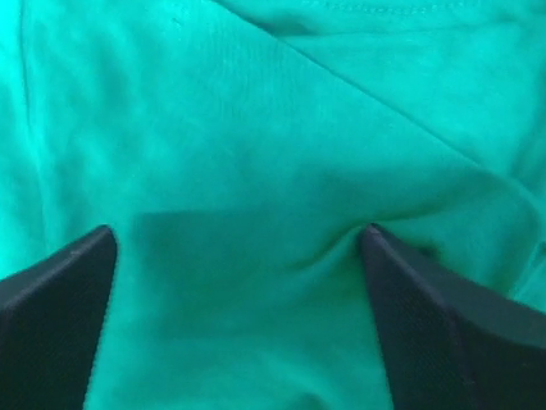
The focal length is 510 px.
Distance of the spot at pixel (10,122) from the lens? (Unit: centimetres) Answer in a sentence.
In camera coordinates, the spot at pixel (10,122) has a depth of 15.5 cm.

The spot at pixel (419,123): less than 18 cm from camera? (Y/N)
Y

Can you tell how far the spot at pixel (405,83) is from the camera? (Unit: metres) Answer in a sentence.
Relative to the camera, the spot at pixel (405,83) sits at a depth of 0.136 m.

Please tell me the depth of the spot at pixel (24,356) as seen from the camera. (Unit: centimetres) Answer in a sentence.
Looking through the camera, the spot at pixel (24,356) is about 9.2 cm away.

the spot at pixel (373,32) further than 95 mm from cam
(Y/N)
Y

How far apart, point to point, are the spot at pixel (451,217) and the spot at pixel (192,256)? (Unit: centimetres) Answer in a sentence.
The spot at pixel (451,217) and the spot at pixel (192,256) are 7.4 cm apart.

